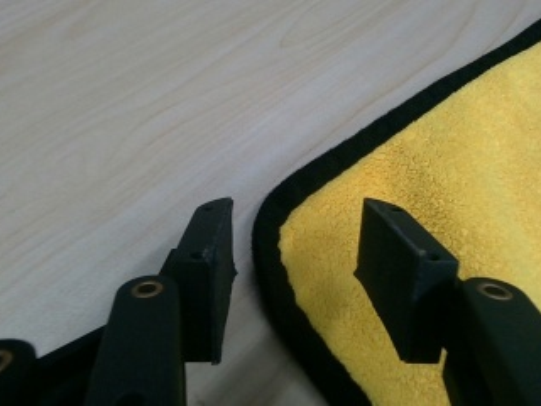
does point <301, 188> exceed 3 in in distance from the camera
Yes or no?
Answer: Yes.
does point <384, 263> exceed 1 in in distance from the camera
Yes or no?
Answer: Yes.
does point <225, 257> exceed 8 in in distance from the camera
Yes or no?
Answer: No.
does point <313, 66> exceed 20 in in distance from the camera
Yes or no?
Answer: No.
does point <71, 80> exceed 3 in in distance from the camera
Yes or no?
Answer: Yes.
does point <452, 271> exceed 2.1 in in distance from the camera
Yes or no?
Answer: Yes.
